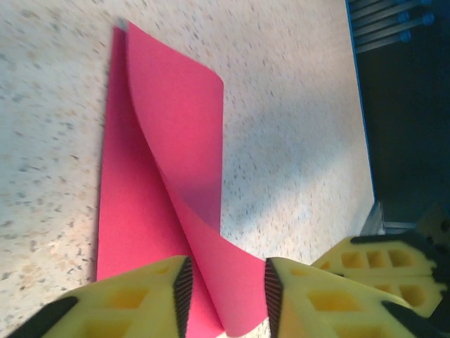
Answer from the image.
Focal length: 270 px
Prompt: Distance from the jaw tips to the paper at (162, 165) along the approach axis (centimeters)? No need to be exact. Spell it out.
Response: Nine centimetres.

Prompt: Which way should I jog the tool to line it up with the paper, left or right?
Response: Left.

